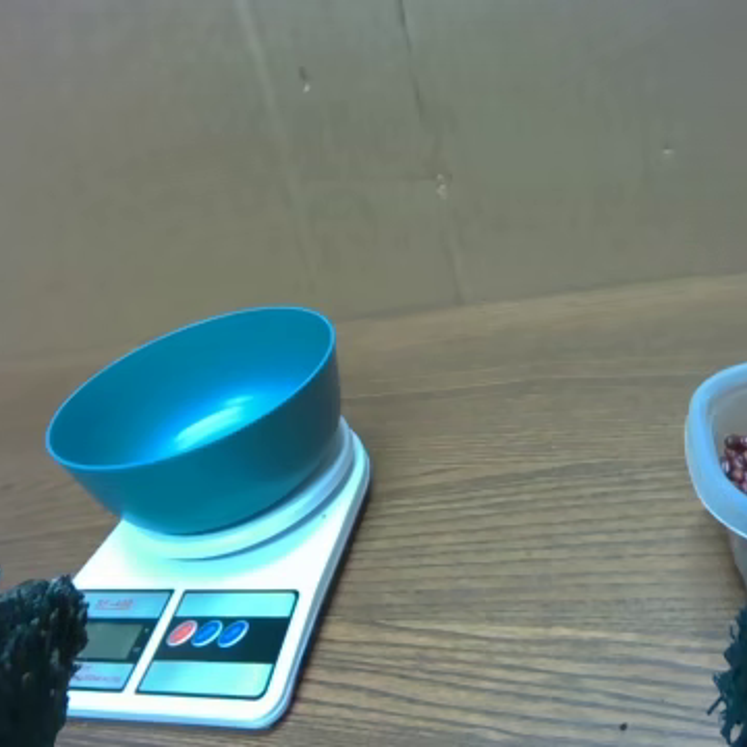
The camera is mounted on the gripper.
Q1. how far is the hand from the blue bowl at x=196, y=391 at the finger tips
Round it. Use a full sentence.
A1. The distance separating the blue bowl at x=196, y=391 from the fingertips is 0.40 meters.

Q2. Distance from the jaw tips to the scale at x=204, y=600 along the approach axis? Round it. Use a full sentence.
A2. The axial distance from the jaws to the scale at x=204, y=600 is 0.19 meters.

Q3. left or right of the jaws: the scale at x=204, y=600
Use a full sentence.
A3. For alignment with the scale at x=204, y=600, the direction of travel is left.

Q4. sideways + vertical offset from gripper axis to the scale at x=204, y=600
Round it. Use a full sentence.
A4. The in-plane displacement from the gripper axis to the scale at x=204, y=600 amounts to 0.11 meters to the left and 0.18 meters down.

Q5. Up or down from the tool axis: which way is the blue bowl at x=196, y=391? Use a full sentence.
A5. In gripper coordinates, the vertical direction toward the blue bowl at x=196, y=391 is down.

